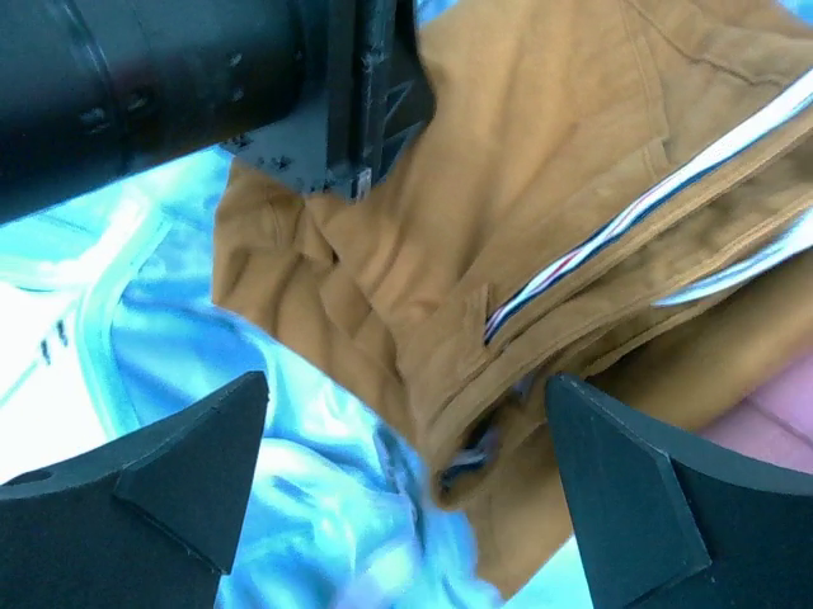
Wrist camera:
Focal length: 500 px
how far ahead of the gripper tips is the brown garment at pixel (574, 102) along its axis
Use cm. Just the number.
14.3
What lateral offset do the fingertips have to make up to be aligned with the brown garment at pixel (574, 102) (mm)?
right by 78
